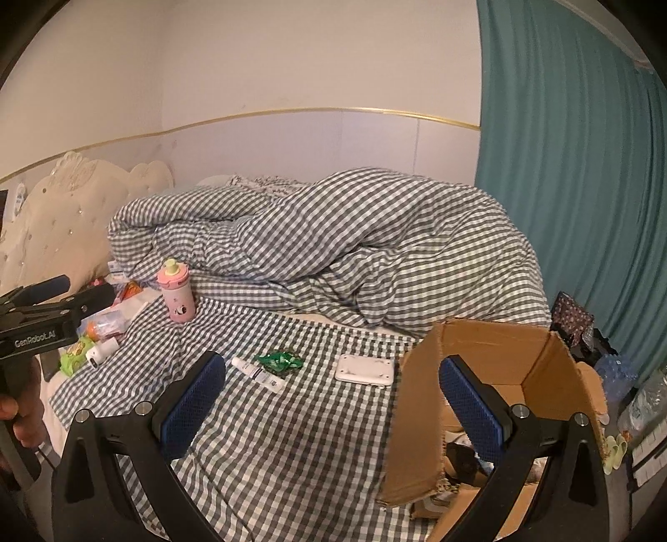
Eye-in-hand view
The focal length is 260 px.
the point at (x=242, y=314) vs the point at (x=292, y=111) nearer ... the point at (x=242, y=314)
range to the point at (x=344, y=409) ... 400 millimetres
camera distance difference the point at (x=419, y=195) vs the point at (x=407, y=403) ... 187 millimetres
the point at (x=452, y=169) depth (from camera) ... 1137 millimetres
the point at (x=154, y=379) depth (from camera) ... 405 millimetres
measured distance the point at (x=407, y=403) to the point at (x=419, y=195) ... 409 millimetres
